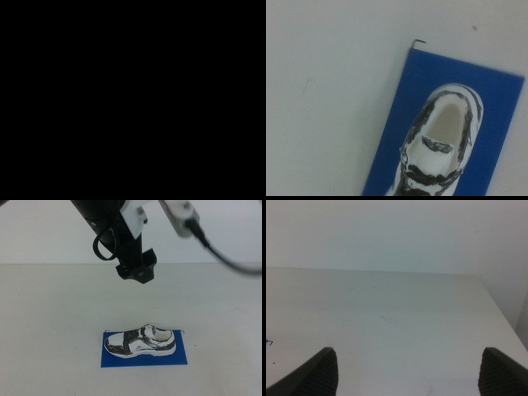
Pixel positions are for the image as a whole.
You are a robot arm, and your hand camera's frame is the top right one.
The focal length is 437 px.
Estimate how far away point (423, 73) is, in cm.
37.9
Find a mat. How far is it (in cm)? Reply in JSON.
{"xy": [498, 129], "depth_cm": 35.7}
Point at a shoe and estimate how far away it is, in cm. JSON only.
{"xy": [428, 186], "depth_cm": 31.5}
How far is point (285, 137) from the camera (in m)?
0.411
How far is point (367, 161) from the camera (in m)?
0.387
